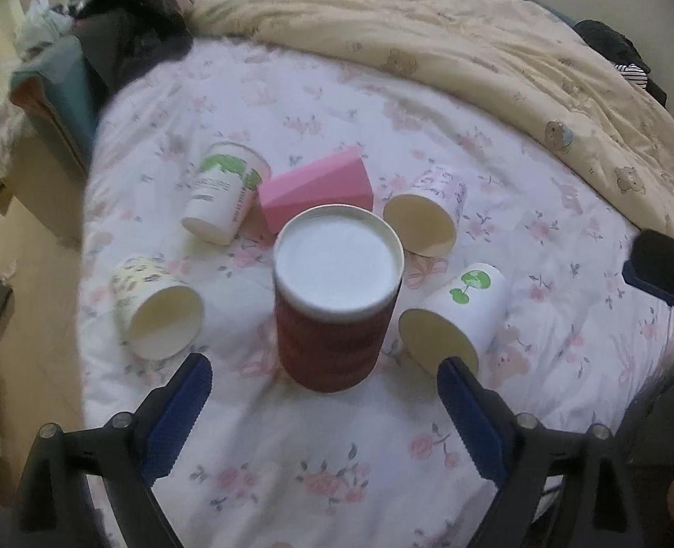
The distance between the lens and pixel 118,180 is 29.9 centimeters.
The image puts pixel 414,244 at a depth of 27.7 centimeters.
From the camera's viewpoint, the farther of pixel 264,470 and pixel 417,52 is pixel 417,52.
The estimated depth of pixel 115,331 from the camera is 20.9 centimeters.
